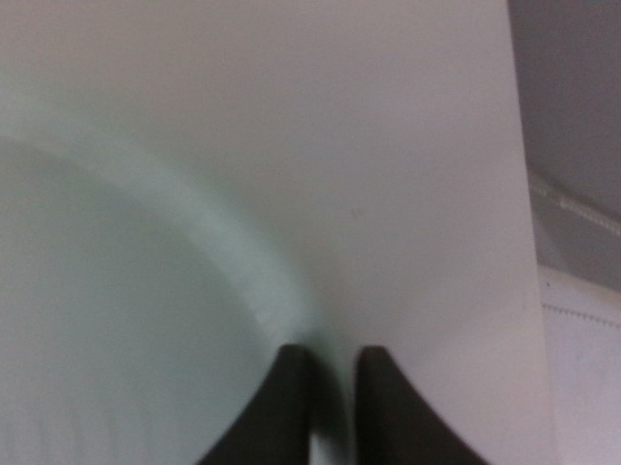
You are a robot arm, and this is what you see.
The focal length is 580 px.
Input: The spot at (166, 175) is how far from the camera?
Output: 132 mm
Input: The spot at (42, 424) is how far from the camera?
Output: 134 mm
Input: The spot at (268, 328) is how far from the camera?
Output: 136 mm
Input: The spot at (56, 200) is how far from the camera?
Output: 127 mm
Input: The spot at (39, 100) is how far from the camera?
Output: 127 mm
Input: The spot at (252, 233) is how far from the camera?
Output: 137 mm
